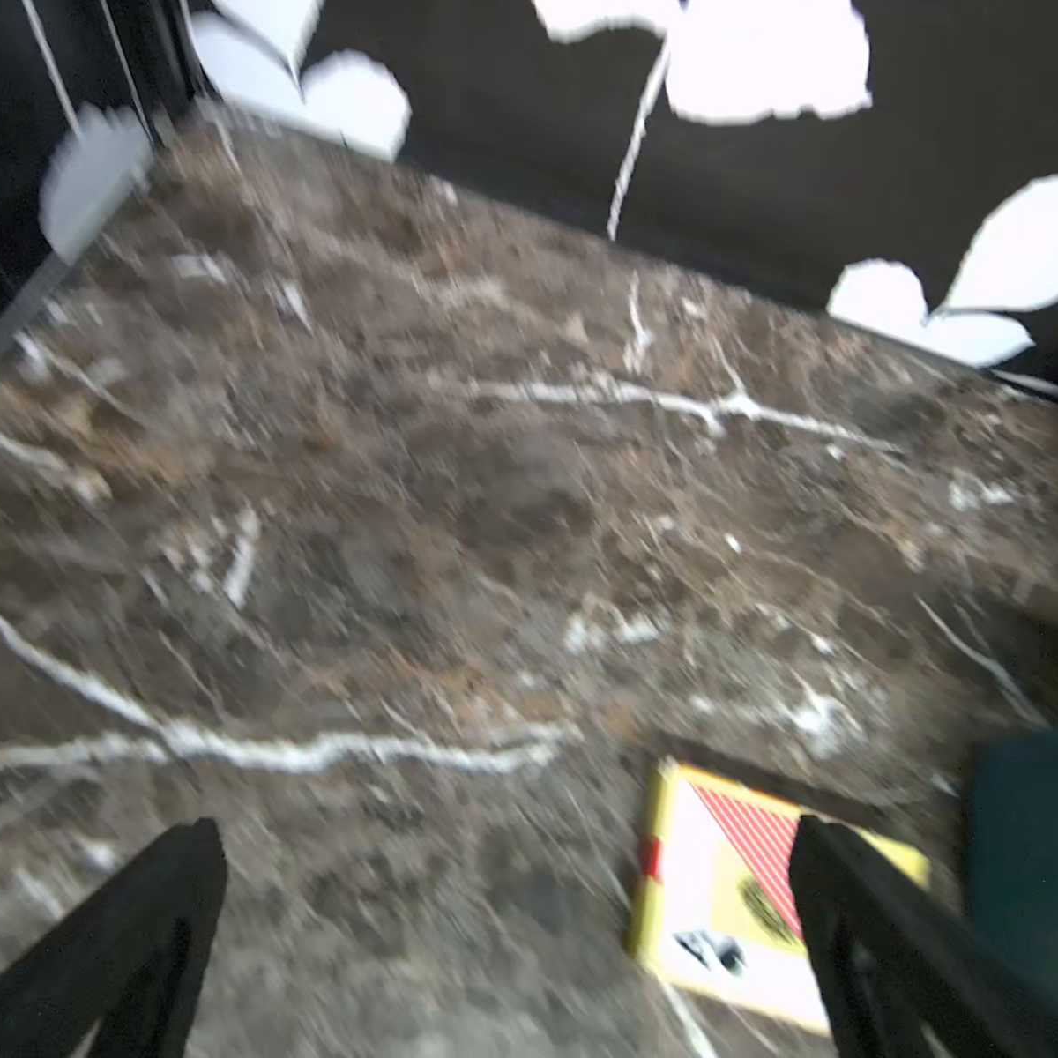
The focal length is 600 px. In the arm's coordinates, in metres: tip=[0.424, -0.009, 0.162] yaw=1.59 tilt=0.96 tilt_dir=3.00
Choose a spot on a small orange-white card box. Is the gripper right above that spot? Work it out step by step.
Small orange-white card box: at (711, 897)
Spot straight below the gripper: (423, 842)
Error right in the image ~ 0.103 m
Error up in the image ~ -0.017 m
Image right, in the arm's axes = (cos(yaw), sin(yaw)) = (cos(1.59), sin(1.59)) = (-0.019, 1.000)
Image up, in the arm's axes = (-sin(yaw), cos(yaw)) = (-1.000, -0.019)
Move = error right * image right + error up * image up = 0.103 * (-0.019, 1.000) + (-0.017) * (-1.000, -0.019) = (0.015, 0.103) m
Goal = tip + move = (0.424, -0.009) + (0.015, 0.103) = (0.439, 0.094) m
Distance to move = sqrt(0.015**2 + 0.103**2) = 0.104 m
Lined up (within 0.02 m)? 0.104 >= 0.02, so no
